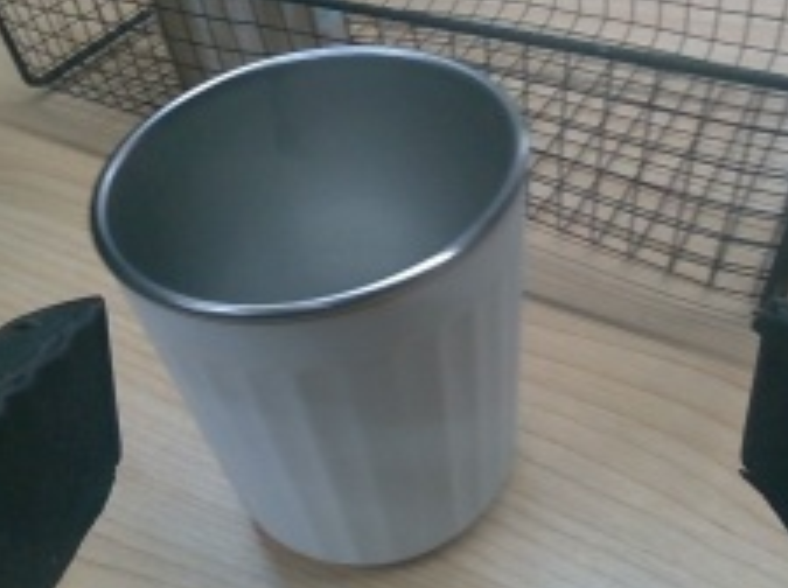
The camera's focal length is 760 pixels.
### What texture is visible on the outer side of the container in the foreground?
Its outer side has broad vertical flutes.

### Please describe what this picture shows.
A pale, fluted cup with a shiny metallic rim stands empty on a light wood-grain surface between two dark gripper fingers, with a dark wire mesh basket behind it.

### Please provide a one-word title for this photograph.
Cup

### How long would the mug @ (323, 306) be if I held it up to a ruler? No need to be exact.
~12 cm.

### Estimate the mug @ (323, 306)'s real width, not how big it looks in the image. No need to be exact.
~7 cm.

